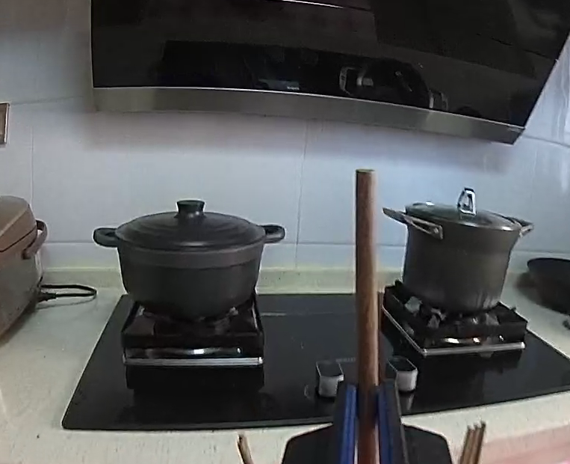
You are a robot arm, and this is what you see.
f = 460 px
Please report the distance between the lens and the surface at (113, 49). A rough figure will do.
73 centimeters.

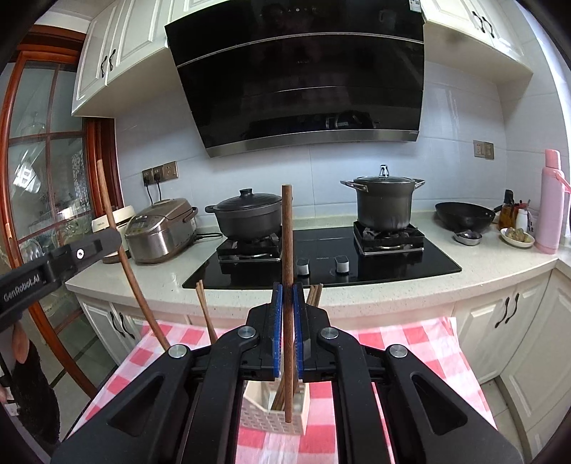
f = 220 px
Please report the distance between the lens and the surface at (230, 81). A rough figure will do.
62 centimeters.

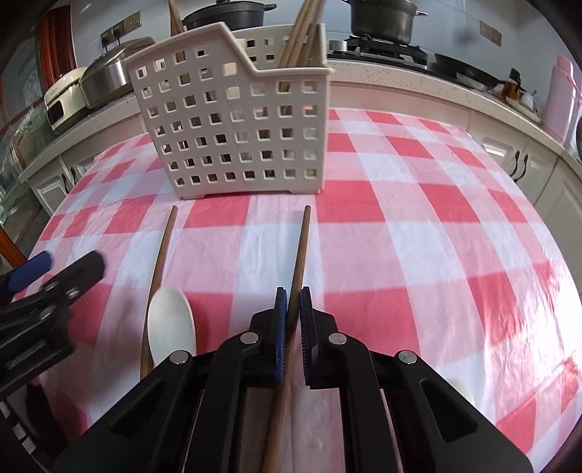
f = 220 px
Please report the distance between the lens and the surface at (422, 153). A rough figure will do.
24 centimeters.

